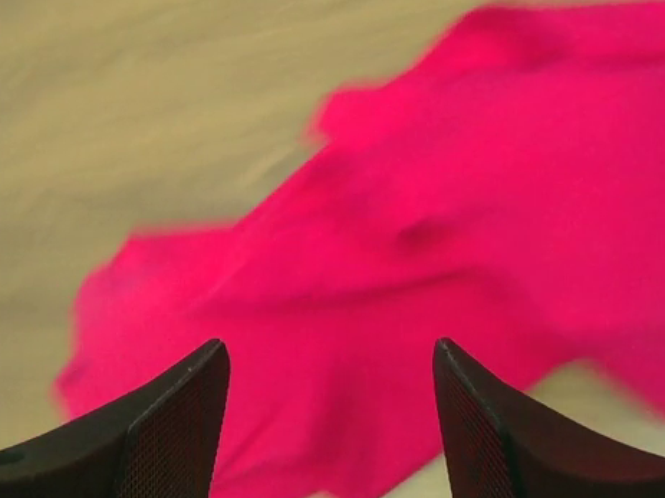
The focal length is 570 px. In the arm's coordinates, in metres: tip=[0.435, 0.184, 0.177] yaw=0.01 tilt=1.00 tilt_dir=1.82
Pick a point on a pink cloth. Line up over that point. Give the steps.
Pink cloth: pixel (573, 185)
Where the gripper would land: (445, 337)
Gap right in the image ≈ 0.066 m
Gap up in the image ≈ 0.065 m
Image right, in the arm's axes = (cos(yaw), sin(yaw)) = (cos(0.01), sin(0.01)) = (1.000, 0.010)
Image up, in the arm's axes = (-sin(yaw), cos(yaw)) = (-0.010, 1.000)
Move = gap right × image right + gap up × image up = 0.066 × (1.000, 0.010) + 0.065 × (-0.010, 1.000) = (0.065, 0.066) m
Target = tip + move = (0.435, 0.184) + (0.065, 0.066) = (0.500, 0.250) m
Distance to move = √(0.065² + 0.066²) = 0.093 m
Lined up to begin with (within 0.02 m)? 0.093 ≥ 0.02, so no
